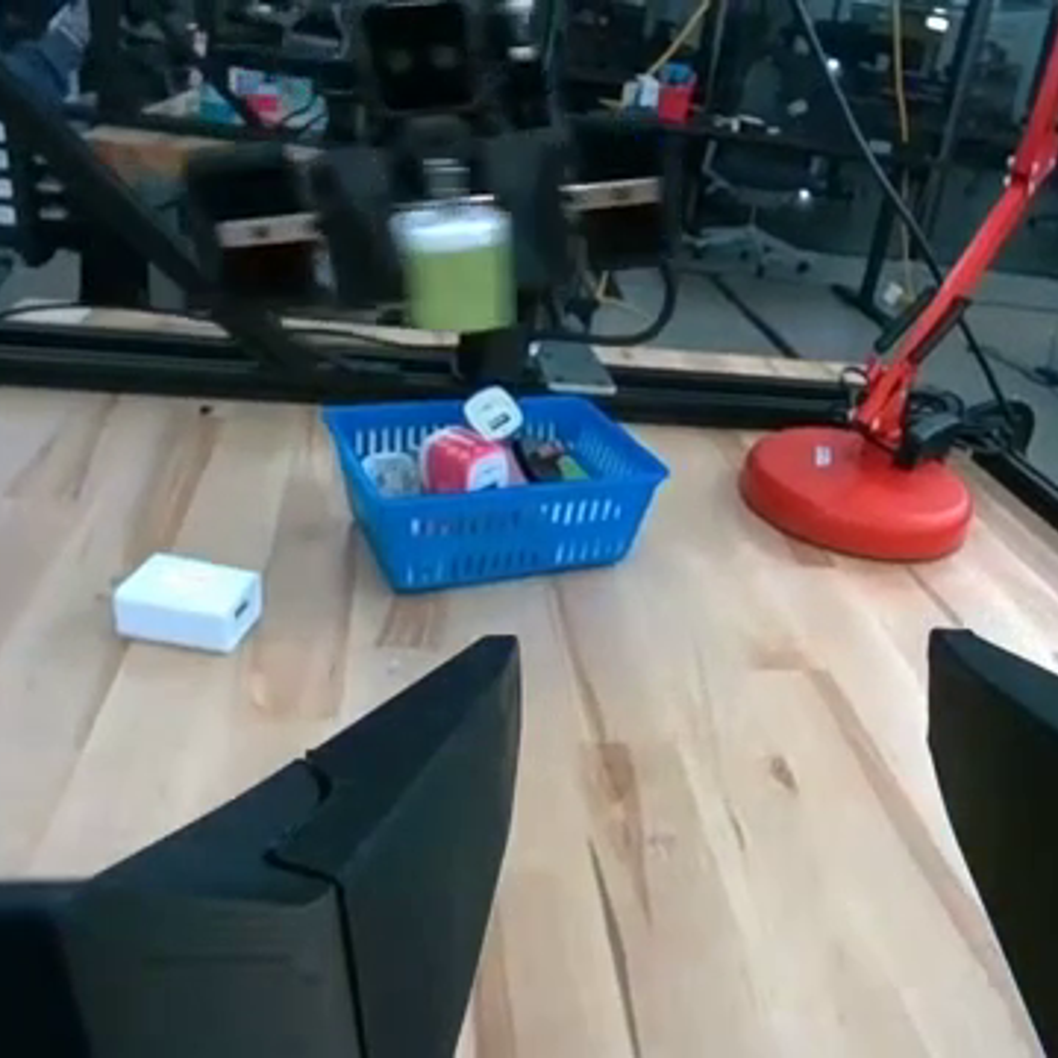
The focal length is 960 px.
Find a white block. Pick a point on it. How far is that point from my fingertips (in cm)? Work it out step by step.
Where the fingertips would meet: at (744, 684), depth ≈ 10.9 cm
White block: at (183, 603), depth ≈ 38.9 cm
Ahead = object depth − fingertip depth = 38.9 − 10.9 = 28.0 cm
Right of the fingertips ≈ -20.1 cm
Down from the fingertips ≈ 1.5 cm
Straight-line distance = √(ahead² + right² + down²) = √(28.0² + (-20.1)² + 1.5²) = 34.5 cm
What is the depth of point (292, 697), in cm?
37.9
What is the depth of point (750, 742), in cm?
39.9
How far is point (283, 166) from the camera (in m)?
0.35
